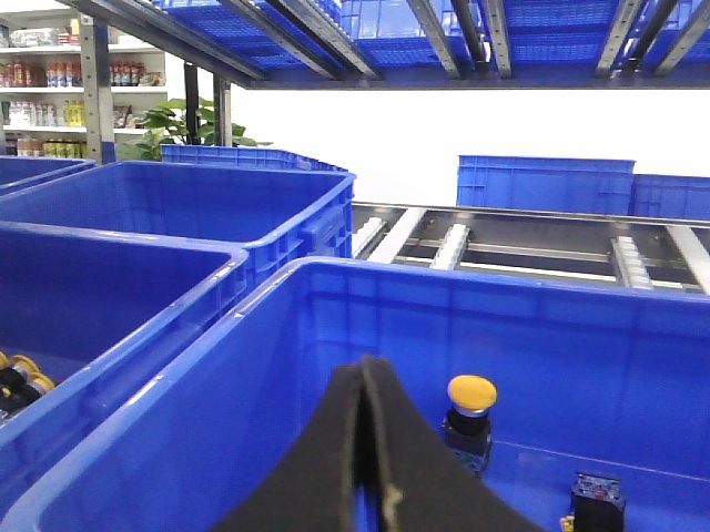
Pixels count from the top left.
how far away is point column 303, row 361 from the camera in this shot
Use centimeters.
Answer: 50
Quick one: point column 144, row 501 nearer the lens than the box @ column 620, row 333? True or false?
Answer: true
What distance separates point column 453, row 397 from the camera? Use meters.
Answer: 0.44
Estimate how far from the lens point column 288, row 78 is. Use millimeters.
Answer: 2004
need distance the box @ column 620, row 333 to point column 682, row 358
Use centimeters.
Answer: 5
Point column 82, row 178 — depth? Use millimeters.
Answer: 847
